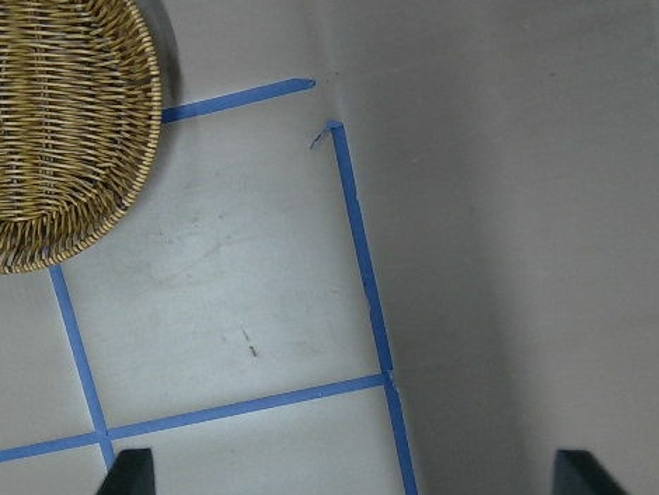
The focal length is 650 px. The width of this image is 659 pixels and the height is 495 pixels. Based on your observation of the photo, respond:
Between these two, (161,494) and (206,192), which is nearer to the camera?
(206,192)

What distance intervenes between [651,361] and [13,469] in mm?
522

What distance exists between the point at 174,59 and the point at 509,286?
0.307m

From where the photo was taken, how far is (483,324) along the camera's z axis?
0.515 meters

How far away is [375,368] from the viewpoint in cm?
51.7

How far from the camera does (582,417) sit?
52.9cm

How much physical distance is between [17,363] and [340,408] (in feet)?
0.860

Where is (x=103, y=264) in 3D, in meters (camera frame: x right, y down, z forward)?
(-0.177, 0.013, 0.497)

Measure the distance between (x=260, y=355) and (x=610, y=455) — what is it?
0.293m

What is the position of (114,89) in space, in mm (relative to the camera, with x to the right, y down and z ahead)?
(-158, -117, 469)

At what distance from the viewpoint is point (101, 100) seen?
18.57 inches

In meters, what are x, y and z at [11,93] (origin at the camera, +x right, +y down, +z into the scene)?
(-0.236, -0.115, 0.468)

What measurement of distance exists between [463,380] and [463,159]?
17.4 centimetres

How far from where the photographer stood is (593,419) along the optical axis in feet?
1.737

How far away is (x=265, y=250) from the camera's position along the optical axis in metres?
0.500

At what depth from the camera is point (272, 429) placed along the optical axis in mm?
523

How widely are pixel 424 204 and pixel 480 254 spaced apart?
0.192 feet

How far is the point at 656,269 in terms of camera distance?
1.678ft

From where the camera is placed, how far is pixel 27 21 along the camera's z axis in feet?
1.515
